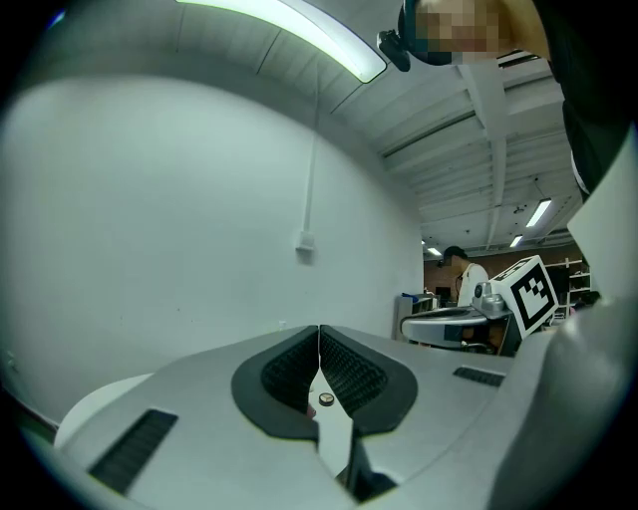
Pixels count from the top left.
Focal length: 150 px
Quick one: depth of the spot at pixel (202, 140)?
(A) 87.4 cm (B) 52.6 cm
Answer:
B
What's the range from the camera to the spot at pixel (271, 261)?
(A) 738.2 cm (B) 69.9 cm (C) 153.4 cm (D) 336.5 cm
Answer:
B
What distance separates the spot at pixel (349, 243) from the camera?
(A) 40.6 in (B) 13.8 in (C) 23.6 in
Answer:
A
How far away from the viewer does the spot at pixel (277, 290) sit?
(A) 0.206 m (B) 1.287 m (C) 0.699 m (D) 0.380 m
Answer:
C
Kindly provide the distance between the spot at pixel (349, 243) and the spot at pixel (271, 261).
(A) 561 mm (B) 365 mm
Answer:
A
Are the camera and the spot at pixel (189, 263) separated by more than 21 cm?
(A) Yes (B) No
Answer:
A
